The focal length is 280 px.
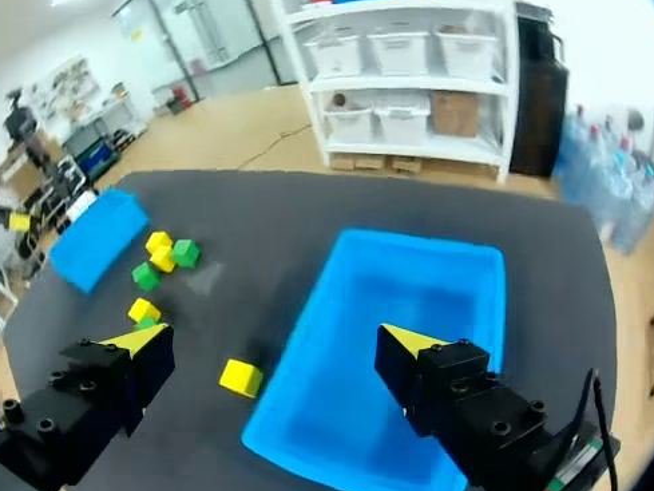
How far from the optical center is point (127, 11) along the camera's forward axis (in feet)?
7.66

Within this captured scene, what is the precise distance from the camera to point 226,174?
55.8 centimetres

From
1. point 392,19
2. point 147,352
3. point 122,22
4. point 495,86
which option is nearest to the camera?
point 147,352

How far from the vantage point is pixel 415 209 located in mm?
391

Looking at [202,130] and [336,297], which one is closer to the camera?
[336,297]

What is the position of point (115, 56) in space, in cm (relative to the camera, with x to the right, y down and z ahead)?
(-314.2, -293.3, 269.7)

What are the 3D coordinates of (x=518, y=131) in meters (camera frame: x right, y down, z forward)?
(1.034, -0.563, 1.150)

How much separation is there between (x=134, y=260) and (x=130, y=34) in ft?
15.77

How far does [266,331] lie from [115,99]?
4671mm

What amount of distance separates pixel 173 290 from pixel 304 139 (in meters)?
1.87

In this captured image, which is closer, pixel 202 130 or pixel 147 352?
pixel 147 352

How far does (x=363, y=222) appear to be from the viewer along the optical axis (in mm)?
396

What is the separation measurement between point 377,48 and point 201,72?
3.31m

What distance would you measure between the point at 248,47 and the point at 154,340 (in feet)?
12.40

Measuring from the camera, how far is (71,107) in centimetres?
235.5

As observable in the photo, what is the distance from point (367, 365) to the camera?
0.857 ft

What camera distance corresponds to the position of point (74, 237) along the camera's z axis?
0.46m

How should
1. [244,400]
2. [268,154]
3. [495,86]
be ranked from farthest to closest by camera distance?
[268,154] > [495,86] > [244,400]

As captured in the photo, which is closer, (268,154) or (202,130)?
(268,154)

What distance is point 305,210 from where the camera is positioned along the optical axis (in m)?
0.43

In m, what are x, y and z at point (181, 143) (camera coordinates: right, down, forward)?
(-1.532, -1.089, 2.591)

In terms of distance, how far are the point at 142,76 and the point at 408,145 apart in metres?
4.34

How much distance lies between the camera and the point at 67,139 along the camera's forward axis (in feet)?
7.89
